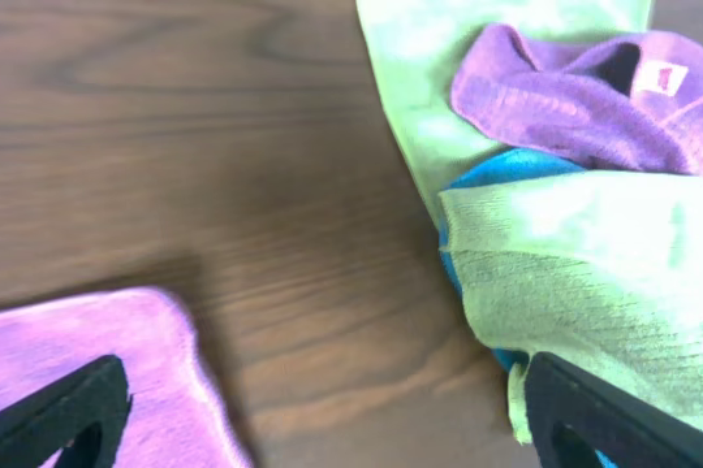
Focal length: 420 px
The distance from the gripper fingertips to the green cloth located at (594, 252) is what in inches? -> Roughly 9.5 inches
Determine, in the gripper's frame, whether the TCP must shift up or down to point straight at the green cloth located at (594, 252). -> Down
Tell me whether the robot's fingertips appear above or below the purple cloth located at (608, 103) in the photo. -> Below
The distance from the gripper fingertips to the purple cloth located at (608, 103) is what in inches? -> Roughly 12.7 inches
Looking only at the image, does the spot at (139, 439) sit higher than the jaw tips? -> No
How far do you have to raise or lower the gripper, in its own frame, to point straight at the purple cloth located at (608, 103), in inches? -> 1.2 inches up
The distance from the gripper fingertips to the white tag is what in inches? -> Roughly 14.3 inches
